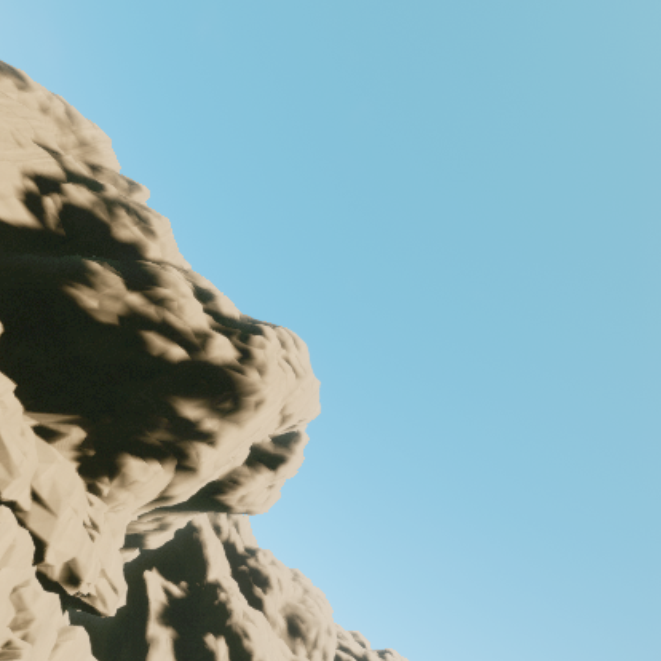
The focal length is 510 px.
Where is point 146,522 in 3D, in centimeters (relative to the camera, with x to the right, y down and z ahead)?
(-1165, 1193, 3079)

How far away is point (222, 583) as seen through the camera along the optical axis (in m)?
42.9

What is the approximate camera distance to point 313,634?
47380mm

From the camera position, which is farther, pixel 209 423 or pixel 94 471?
pixel 209 423

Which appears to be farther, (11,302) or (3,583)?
(11,302)

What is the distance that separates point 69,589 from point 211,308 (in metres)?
14.8

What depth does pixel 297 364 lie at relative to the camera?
3107 centimetres

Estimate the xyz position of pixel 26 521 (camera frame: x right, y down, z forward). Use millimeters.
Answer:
(-10204, 6346, 16124)

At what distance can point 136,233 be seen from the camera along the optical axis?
30.6 meters

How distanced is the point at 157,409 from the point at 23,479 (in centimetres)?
689

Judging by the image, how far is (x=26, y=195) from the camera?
26.5 m

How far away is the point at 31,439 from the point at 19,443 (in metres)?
0.86

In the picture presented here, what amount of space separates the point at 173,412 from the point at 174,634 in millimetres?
21975

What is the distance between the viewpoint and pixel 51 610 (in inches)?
593

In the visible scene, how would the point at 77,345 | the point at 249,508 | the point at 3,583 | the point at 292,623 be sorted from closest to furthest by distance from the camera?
1. the point at 3,583
2. the point at 77,345
3. the point at 249,508
4. the point at 292,623

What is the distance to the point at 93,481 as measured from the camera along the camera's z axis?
19858 mm

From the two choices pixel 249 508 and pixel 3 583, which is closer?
pixel 3 583

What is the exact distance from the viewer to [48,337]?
781 inches

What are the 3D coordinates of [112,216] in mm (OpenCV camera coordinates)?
(-13663, -7034, 30316)

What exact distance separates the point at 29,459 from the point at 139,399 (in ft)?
18.2

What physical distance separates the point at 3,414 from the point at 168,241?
57.7 ft

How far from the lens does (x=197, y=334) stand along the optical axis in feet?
79.6

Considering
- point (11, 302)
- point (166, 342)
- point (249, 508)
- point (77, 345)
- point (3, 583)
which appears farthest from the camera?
point (249, 508)
